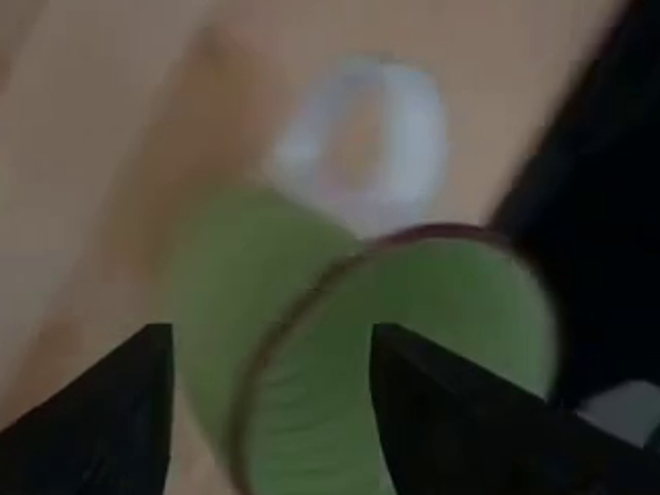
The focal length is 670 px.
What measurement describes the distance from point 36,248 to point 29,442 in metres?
0.164

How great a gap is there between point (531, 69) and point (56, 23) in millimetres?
195

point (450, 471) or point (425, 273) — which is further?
point (425, 273)

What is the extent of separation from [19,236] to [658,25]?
10.43 inches

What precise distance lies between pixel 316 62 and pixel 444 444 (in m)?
0.184

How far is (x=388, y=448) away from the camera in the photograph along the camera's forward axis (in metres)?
0.099

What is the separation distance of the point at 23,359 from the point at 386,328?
0.168 metres

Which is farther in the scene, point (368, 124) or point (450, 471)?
point (368, 124)

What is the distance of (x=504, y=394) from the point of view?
8.1cm

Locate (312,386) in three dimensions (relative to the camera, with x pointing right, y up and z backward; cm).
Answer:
(-0.5, -3.3, -15.9)

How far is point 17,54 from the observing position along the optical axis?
18.6 centimetres

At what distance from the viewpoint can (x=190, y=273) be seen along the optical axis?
23.0cm

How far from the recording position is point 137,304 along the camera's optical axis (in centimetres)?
23.8

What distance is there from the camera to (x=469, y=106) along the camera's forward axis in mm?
286

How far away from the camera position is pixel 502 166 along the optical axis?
0.307 metres

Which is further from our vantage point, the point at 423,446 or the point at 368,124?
the point at 368,124

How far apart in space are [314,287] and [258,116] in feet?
0.347

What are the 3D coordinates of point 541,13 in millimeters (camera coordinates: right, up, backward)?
(84, 95, -286)

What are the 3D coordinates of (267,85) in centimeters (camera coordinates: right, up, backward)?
(-2.2, 5.7, -23.4)

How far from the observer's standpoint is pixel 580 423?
7.6cm

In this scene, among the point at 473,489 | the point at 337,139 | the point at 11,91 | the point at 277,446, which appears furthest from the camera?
the point at 337,139

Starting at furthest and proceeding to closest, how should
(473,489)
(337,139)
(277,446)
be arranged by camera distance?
(337,139) > (277,446) > (473,489)

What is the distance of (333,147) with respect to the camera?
0.258 metres
